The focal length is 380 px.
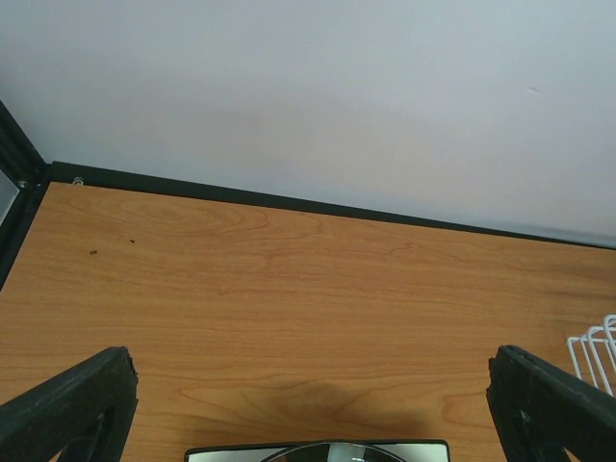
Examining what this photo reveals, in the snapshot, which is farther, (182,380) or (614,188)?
(614,188)

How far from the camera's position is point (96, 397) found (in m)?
0.078

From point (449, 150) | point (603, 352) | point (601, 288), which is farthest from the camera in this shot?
point (601, 288)

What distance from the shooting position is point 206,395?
326 millimetres

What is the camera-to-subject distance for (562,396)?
0.067 meters

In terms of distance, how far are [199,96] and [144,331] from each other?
0.217 metres

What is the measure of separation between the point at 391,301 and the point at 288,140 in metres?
0.197

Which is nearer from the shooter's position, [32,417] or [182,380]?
[32,417]

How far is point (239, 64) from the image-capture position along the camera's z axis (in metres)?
0.294

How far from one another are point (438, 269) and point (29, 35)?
0.433 m

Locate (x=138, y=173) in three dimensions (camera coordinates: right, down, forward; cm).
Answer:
(-19.5, -6.8, 43.9)

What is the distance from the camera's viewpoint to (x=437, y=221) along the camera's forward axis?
0.471 meters

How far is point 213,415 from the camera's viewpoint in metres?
0.319

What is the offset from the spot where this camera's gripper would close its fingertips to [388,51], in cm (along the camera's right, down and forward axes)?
(6.0, -16.7, 17.9)

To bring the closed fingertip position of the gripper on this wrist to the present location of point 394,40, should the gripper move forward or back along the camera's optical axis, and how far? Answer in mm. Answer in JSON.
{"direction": "forward", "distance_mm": 171}

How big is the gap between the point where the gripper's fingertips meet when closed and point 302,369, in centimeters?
27.1

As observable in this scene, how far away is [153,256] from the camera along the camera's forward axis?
0.378 metres

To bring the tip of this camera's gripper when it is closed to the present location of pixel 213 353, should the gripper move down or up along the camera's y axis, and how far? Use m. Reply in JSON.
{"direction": "down", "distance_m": 0.076}

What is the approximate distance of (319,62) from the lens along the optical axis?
0.938ft

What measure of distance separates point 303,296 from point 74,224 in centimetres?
24.5

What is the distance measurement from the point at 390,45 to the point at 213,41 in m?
0.130

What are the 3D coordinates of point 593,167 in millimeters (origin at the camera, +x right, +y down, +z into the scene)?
(281, -62, 362)

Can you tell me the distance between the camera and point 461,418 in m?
0.350

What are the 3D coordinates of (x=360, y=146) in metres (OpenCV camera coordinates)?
(0.054, -0.083, 0.366)

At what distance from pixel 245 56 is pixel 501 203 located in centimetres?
32.1

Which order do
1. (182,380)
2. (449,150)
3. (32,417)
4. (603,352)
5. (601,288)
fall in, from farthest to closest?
(601,288) > (603,352) > (449,150) > (182,380) > (32,417)

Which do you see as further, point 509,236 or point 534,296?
point 509,236
